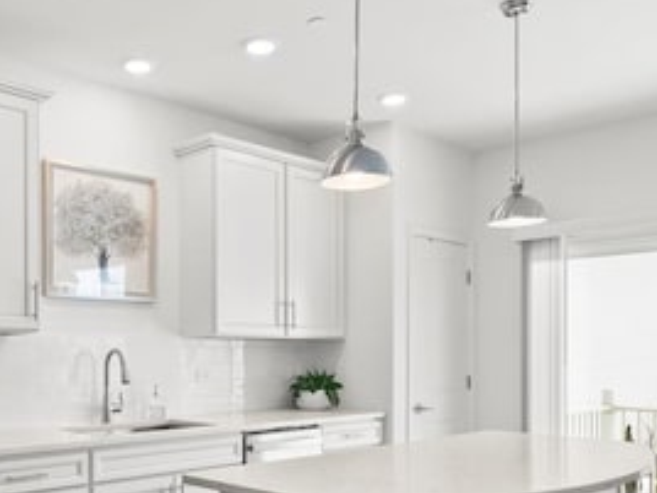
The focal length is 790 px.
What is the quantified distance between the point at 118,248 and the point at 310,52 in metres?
1.38

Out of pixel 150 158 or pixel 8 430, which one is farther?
pixel 150 158

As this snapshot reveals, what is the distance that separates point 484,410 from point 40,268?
3212 millimetres

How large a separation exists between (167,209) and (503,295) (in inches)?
94.7

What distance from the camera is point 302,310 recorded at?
4.87m

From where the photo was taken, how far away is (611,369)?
519 centimetres

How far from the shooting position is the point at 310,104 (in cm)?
467

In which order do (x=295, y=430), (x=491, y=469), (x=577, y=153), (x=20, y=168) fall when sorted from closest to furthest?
(x=491, y=469), (x=20, y=168), (x=295, y=430), (x=577, y=153)

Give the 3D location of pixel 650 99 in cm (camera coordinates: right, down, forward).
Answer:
(173, -78, 483)

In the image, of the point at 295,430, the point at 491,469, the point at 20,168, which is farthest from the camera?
the point at 295,430

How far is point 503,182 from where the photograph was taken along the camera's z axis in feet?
18.6

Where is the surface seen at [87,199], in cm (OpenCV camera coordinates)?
(-126, -24, 402)

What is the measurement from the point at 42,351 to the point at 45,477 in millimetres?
836

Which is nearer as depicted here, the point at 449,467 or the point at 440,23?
the point at 449,467

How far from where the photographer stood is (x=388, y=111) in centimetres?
485

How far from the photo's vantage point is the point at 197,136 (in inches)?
184

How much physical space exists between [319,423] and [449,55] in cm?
201

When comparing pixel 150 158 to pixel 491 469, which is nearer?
pixel 491 469

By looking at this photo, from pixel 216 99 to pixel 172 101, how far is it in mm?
251

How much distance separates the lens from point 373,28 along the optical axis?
12.0 ft

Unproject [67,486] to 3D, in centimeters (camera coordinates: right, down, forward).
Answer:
(-111, 102, 315)

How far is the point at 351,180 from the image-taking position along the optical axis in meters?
2.73

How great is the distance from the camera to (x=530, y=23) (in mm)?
3713
